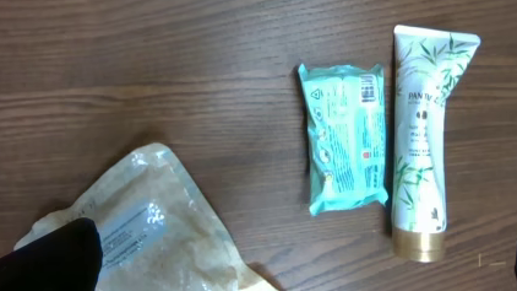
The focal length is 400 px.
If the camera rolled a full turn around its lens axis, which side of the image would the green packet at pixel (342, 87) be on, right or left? right
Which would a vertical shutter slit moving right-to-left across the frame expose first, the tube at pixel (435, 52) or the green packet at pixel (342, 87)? the tube
